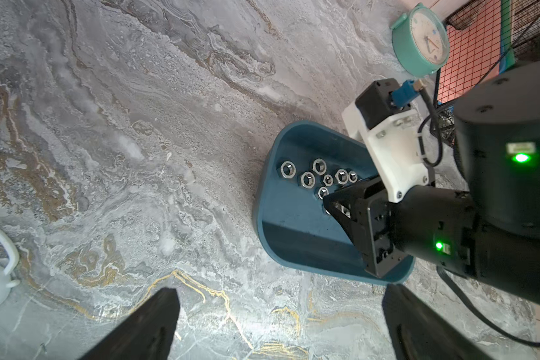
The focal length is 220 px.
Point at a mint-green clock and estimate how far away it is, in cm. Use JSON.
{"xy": [420, 41], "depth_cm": 43.5}
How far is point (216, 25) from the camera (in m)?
0.31
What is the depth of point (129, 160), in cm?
24.8
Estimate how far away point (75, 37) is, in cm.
24.4
